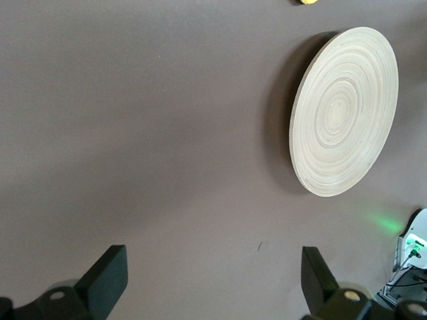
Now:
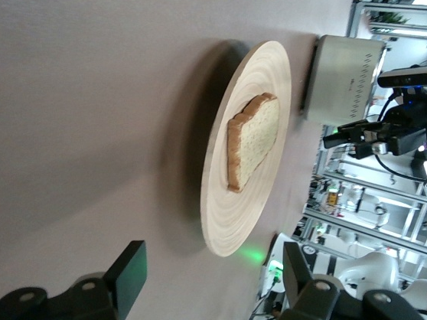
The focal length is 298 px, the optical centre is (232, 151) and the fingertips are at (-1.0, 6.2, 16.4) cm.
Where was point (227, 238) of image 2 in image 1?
[325, 184]
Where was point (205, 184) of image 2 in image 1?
[290, 137]
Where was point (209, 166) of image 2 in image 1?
[293, 124]
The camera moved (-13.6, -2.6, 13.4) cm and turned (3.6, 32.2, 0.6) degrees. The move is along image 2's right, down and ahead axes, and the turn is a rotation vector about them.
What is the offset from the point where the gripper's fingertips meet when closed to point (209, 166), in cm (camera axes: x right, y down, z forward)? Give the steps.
Same point in image 1: (293, 124)
Lens distortion: small
With the camera's turn undone = (293, 124) rotated by (-3.6, -32.2, -0.6) degrees = (120, 143)
Parallax in x = 120 - 209 = -89 px
Pixels from centre = 120 - 232 = -112 px
Depth = (focal length · move right - pixels from centre · move ahead) / parallax = (298 · (-13.6) - (-112) · 13.4) / (-89) = (-4052.8 - (-1500.8)) / (-89) = -2552 / (-89) = 28.7 cm
Right of the camera = (x - centre x) · depth / focal length = (209 - 232) · 28.7 / 298 = -2.2 cm
Down from the camera = (y - centre y) · depth / focal length = (166 - 151) · 28.7 / 298 = 1.4 cm
From the fingertips = (right, down, depth) - fingertips = (-2.2, 1.4, 28.7) - (-1.0, 6.2, 16.4) = (-1.2, -4.8, 12.3) cm
Is that point where the fingertips would close? no
